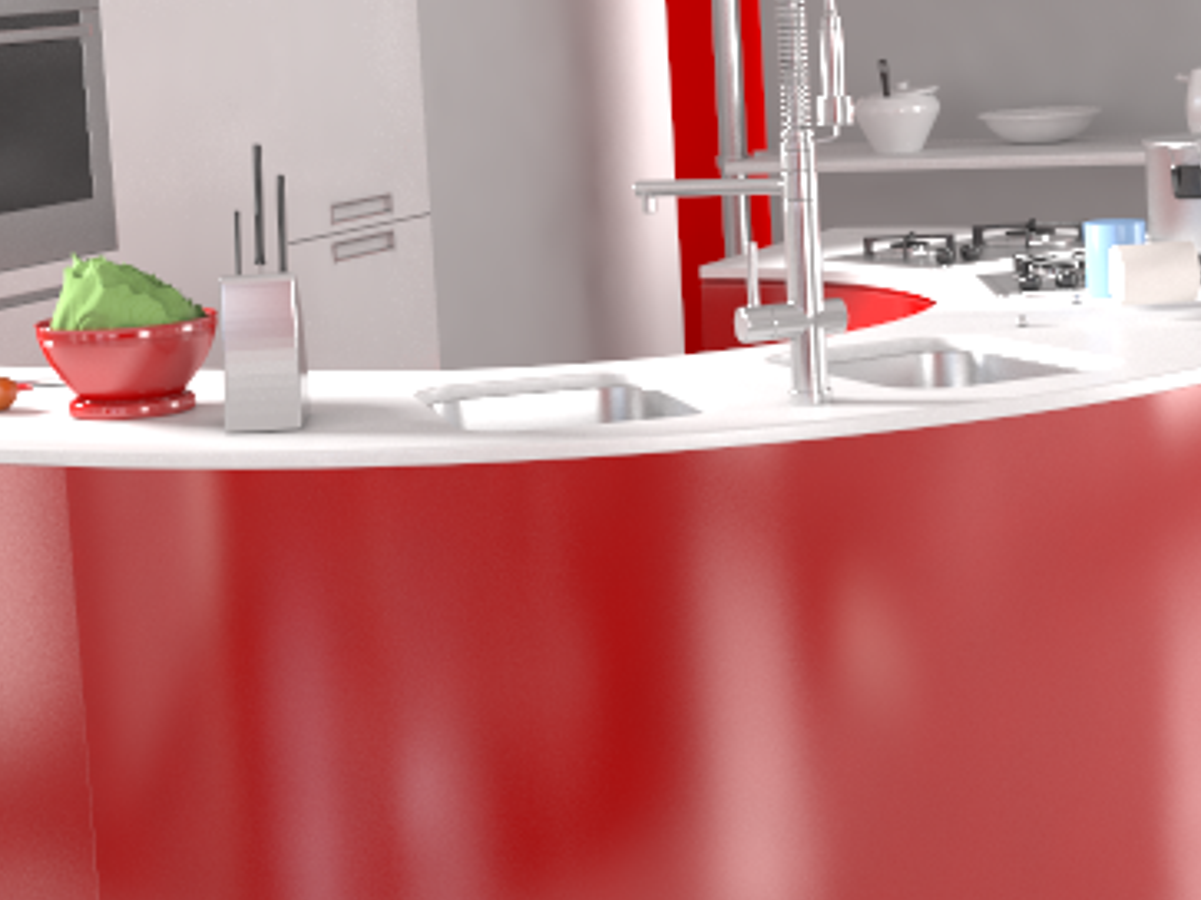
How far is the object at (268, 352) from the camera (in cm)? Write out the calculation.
Opposite edges: (258, 273), (267, 431)
True span ≈ 18.7 cm
Span in pixels = √((267 − 258)² + (431 − 273)²) = 158 px
Focal length ≈ 2930 px
Depth = focal length × true span / span in pixels = 2930 × 18.7 / 158 = 346.8 cm
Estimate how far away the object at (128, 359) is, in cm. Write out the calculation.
Opposite edges: (39, 345), (217, 329)
True span ≈ 22.2 cm
Span in pixels = √((217 − 39)² + (345 − 329)²) = 179 px
Depth = focal length × true span / span in pixels = 2930 × 22.2 / 179 = 363.4 cm
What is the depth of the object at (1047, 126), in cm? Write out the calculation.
Opposite edges: (980, 121), (1096, 116)
True span ≈ 26.0 cm
Span in pixels = √((1096 − 980)² + (121 − 116)²) = 116 px
Depth = focal length × true span / span in pixels = 2930 × 26.0 / 116 = 656.7 cm
